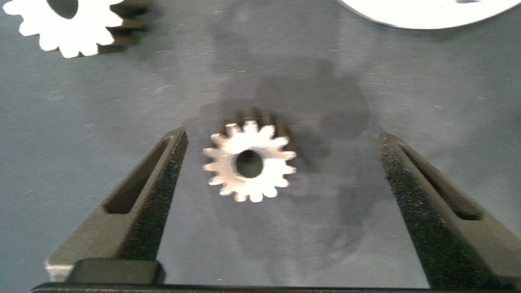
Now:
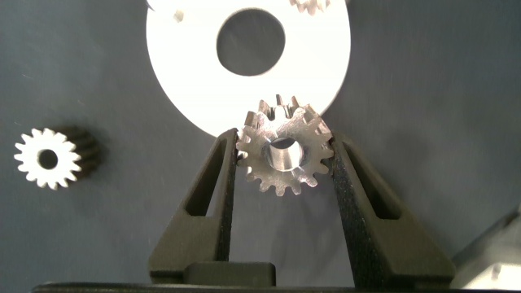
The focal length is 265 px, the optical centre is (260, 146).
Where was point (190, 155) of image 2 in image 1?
[293, 41]
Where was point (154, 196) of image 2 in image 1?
[223, 100]
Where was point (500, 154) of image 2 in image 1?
out of view
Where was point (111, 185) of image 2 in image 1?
[158, 73]
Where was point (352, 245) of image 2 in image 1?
on the gripper
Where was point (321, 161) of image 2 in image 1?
on the gripper
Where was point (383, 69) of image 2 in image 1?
out of view
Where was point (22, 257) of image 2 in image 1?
[20, 163]
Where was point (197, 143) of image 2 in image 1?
[309, 21]
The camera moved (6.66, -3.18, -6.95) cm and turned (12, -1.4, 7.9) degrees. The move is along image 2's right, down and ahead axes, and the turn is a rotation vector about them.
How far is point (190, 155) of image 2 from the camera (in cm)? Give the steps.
In image 1: (293, 41)
Lens distortion: small
Corrected for the turn = (293, 41) rotated by (-12, 1.4, -7.9) degrees = (287, 97)
Shift in x = 287 - 190 = 97 px
Pixels from centre = 287 - 260 = 27 px
Depth = (focal length * move right - pixels from centre * move ahead) / shift = (265 * 6.66 - 27 * (-6.95)) / 97 = (1764.9 - (-187.65)) / 97 = 1952.55 / 97 = 20.1 cm
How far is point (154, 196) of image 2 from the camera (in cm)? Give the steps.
In image 1: (223, 100)
Lens distortion: small
Corrected for the turn = (223, 100) rotated by (-12, 1.4, -7.9) degrees = (228, 161)
Shift in x = 228 - 154 = 74 px
Pixels from centre = 228 - 260 = -32 px
Depth = (focal length * move right - pixels from centre * move ahead) / shift = (265 * 6.66 - (-32) * (-6.95)) / 74 = (1764.9 - 222.4) / 74 = 1542.5 / 74 = 20.8 cm
